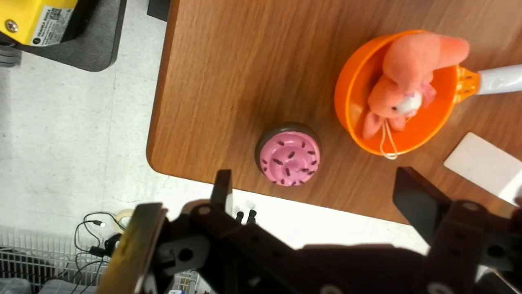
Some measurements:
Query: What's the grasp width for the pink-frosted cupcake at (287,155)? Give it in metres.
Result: 0.046
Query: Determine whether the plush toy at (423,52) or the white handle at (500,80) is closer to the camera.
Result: plush toy
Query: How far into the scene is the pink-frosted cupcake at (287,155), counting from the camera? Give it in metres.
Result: 0.204
